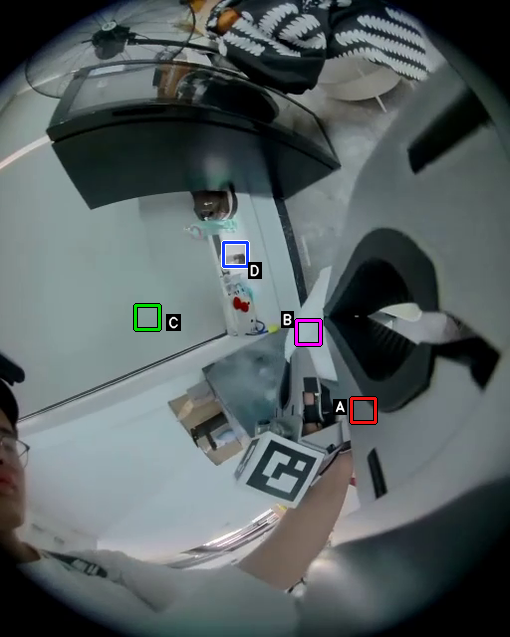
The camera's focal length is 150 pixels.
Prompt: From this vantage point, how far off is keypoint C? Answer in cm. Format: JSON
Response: {"result_cm": 69.5}

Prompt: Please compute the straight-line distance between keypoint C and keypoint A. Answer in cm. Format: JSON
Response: {"result_cm": 87.5}

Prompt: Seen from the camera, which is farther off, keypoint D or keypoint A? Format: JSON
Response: {"result": "keypoint D"}

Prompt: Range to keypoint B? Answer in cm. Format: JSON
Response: {"result_cm": 19.7}

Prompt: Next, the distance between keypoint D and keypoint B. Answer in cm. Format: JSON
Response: {"result_cm": 77.9}

